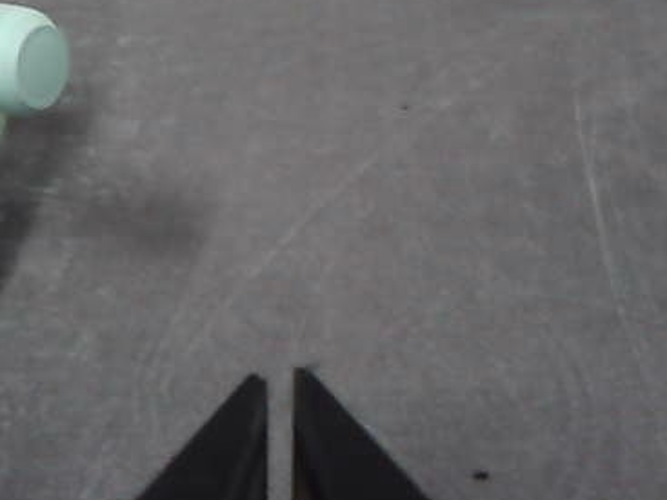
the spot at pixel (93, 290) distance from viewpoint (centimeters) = 31.6
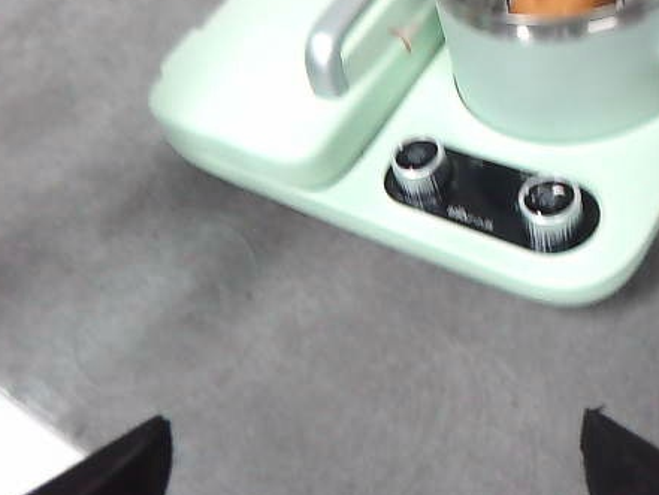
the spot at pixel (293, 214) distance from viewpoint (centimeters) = 50.9
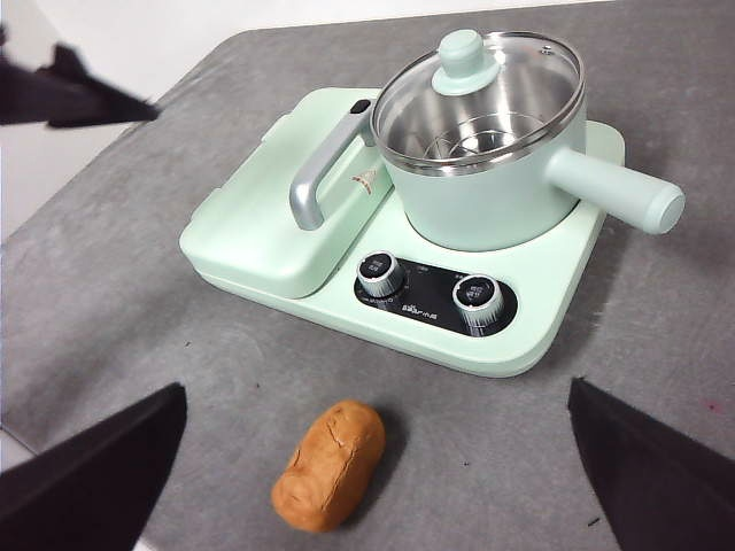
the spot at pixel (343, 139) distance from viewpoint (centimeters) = 44.2
